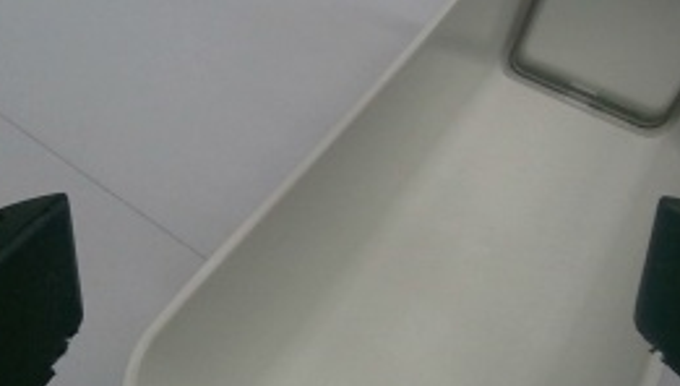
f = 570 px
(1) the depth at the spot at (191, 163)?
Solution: ~27.3 centimetres
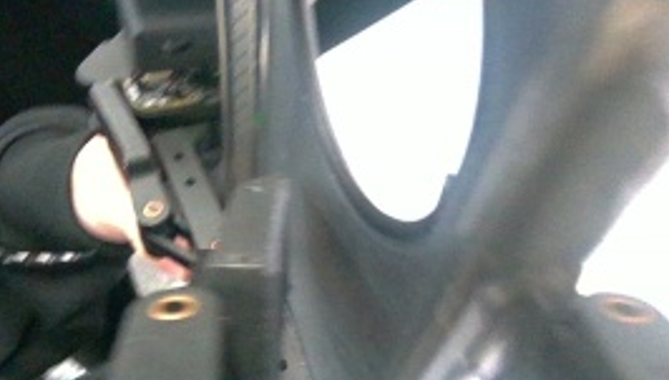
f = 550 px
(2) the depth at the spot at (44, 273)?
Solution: ~26.8 centimetres
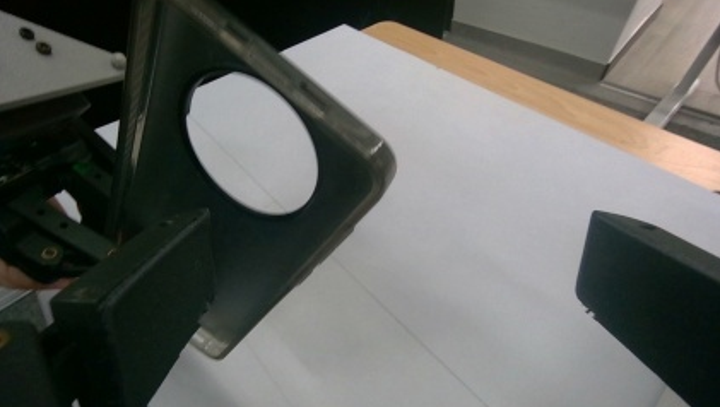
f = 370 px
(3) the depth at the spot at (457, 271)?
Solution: ~30.1 centimetres
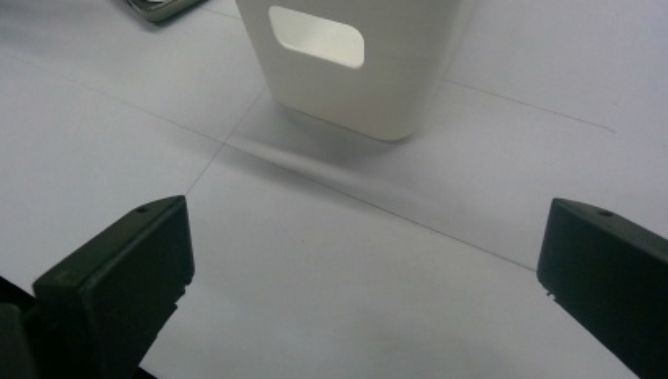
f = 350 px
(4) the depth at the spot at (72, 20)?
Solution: ~25.6 centimetres
